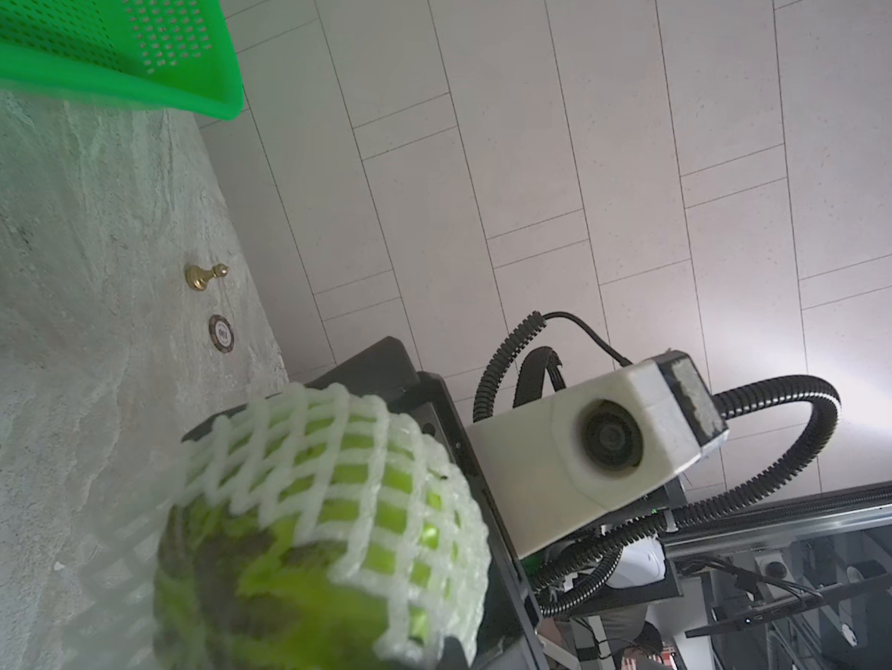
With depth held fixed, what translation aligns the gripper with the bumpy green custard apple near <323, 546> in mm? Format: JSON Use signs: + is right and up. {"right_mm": -19, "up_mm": 20}
